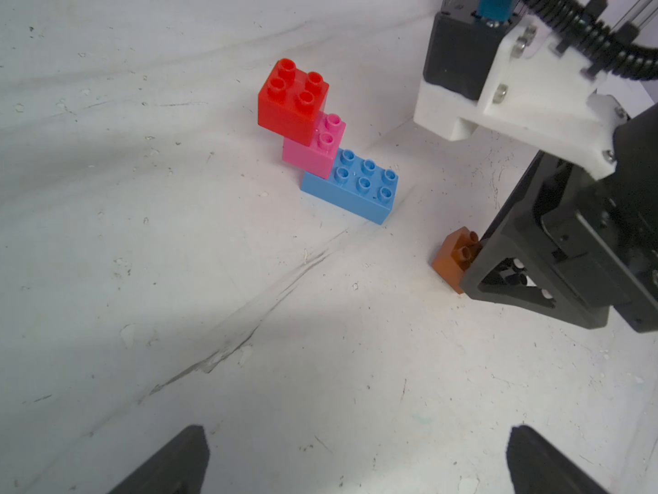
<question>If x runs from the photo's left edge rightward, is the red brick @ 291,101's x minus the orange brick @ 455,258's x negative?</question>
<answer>Yes.</answer>
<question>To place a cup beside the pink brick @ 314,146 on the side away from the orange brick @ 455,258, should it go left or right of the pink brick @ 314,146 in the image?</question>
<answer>Left.</answer>
